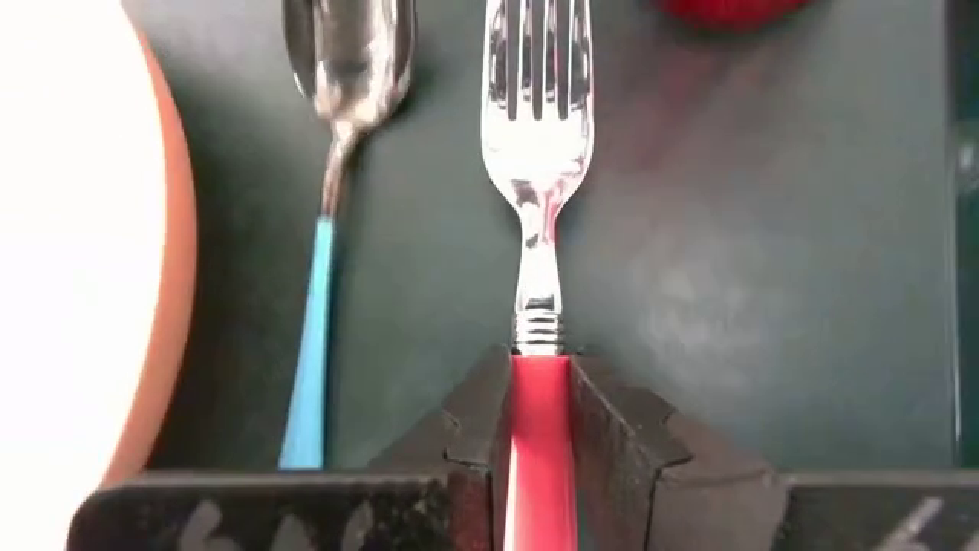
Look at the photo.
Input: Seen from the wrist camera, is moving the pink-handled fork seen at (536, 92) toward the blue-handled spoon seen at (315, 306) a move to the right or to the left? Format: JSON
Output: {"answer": "left"}
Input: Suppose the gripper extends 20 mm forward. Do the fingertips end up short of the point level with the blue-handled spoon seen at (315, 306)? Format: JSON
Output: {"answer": true}
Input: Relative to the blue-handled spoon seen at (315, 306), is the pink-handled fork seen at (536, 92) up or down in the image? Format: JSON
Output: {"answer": "up"}
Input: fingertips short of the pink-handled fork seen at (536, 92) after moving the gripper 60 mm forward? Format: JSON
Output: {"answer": false}
